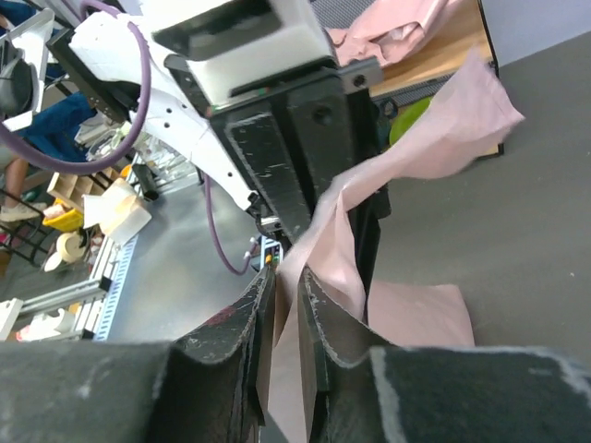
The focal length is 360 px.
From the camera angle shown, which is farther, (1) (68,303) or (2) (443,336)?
(1) (68,303)

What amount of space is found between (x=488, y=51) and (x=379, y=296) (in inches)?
12.84

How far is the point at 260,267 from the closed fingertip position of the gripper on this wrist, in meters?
0.48

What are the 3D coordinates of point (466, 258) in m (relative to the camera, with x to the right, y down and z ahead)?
(0.224, 0.045, 0.470)

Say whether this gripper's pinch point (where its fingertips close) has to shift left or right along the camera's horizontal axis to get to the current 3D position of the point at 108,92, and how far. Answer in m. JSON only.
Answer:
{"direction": "left", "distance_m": 0.219}

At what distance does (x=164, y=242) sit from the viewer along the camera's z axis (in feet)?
2.57

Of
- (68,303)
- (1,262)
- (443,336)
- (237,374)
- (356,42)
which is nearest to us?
(237,374)

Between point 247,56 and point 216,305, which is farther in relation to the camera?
point 216,305

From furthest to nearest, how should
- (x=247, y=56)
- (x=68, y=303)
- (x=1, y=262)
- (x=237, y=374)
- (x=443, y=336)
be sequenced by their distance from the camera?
1. (x=1, y=262)
2. (x=68, y=303)
3. (x=443, y=336)
4. (x=247, y=56)
5. (x=237, y=374)

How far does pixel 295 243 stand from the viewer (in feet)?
0.57

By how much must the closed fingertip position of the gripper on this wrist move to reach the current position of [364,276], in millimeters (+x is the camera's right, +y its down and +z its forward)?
(41, 8, 47)

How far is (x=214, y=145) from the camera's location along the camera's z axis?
0.47m

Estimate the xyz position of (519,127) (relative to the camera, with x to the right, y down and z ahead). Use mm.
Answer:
(340, -147, 543)

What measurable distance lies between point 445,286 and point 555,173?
0.22 m

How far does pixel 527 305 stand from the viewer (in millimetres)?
409

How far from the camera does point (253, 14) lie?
13.2cm

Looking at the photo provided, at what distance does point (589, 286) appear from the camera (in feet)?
1.29

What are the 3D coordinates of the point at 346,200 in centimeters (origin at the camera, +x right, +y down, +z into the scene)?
(2.2, -1.0, 15.7)

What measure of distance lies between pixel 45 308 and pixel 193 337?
0.94m

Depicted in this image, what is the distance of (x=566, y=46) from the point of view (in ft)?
1.94

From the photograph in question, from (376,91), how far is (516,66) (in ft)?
1.04

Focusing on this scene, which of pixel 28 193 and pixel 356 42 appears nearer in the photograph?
pixel 356 42

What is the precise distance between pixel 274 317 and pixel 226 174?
36.3cm

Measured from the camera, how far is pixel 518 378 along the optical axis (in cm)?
3.2

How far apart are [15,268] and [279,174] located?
11.053ft

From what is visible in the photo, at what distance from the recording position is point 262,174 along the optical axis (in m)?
0.16

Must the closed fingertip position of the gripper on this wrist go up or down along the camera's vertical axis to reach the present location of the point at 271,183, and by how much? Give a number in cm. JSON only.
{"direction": "up", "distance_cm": 3.9}
